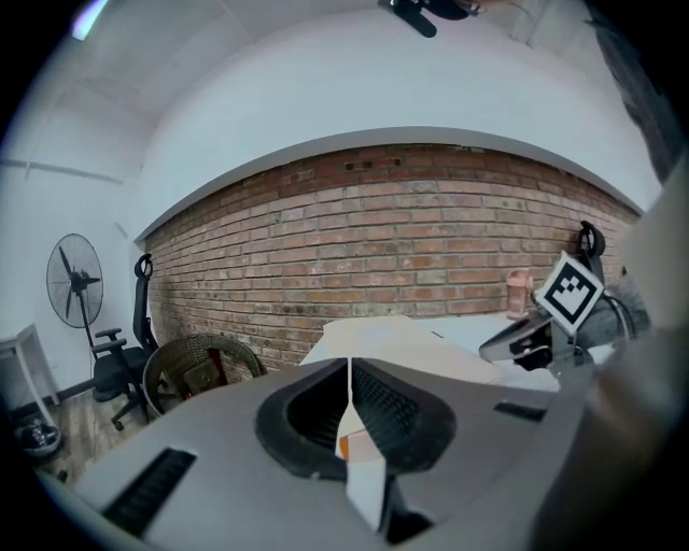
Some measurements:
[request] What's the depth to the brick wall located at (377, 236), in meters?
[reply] Looks like 0.593 m.
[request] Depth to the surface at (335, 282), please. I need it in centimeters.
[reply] It's 63.8 cm away.
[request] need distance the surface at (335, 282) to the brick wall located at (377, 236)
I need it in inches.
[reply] The distance is about 9.5 in.
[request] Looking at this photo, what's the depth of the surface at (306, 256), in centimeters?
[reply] Roughly 65.8 cm from the viewpoint.
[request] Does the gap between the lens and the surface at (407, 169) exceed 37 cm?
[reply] yes
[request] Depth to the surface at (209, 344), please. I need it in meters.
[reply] Roughly 0.672 m from the viewpoint.
